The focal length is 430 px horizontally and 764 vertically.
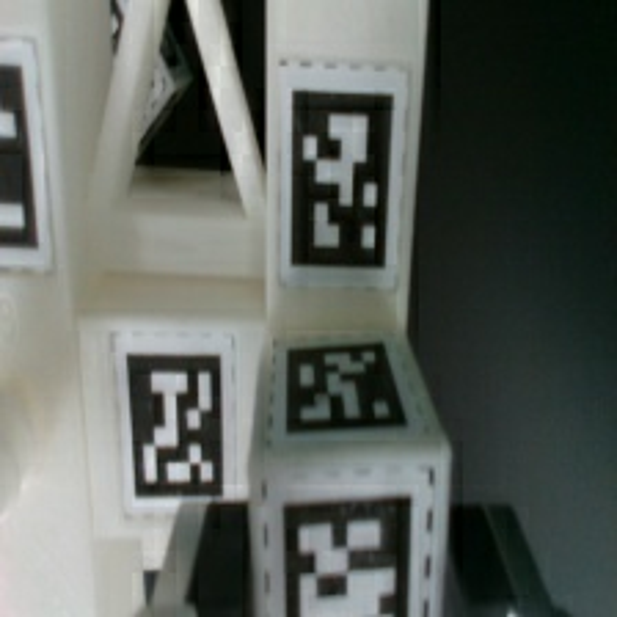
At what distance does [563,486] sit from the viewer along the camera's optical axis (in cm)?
22.6

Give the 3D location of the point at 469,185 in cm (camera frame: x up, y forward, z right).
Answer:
(3.0, 19.5, 7.0)

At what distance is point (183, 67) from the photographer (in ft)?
0.578

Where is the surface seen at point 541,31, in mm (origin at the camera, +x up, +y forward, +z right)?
(65, 185, 97)

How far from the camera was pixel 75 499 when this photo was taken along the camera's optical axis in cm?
12.8

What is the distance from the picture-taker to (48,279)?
116mm

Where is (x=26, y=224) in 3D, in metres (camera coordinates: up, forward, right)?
(0.012, 0.114, -0.075)

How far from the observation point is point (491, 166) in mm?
194

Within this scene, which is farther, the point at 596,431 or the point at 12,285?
the point at 596,431

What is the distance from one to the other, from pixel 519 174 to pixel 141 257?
15.9 centimetres

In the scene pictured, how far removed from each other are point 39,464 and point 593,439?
0.242 metres

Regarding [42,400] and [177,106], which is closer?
[42,400]

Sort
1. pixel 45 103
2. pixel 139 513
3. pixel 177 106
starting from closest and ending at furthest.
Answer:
1. pixel 45 103
2. pixel 139 513
3. pixel 177 106

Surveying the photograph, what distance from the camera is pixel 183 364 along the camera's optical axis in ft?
0.401

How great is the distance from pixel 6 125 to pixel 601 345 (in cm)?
24.4

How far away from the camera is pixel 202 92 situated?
17.9 centimetres

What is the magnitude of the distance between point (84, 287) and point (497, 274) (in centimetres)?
17.0

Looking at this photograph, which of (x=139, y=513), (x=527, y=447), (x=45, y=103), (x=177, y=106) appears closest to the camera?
(x=45, y=103)

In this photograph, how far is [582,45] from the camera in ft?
0.613

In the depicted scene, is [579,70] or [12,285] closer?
[12,285]

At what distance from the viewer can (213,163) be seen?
0.184m

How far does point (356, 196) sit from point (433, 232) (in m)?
0.095
